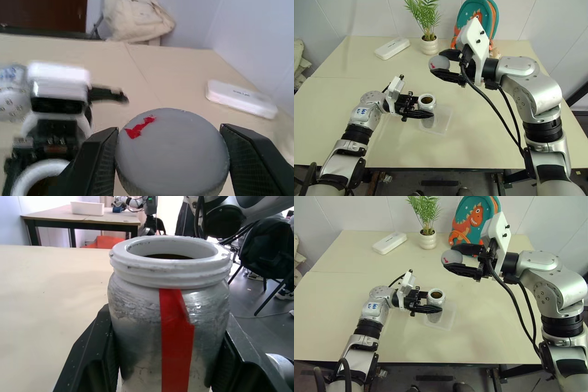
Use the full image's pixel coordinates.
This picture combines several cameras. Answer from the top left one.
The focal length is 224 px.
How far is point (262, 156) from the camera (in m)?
0.068
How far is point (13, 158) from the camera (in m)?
0.188
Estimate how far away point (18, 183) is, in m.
0.156
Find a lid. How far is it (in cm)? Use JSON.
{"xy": [171, 156], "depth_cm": 8.9}
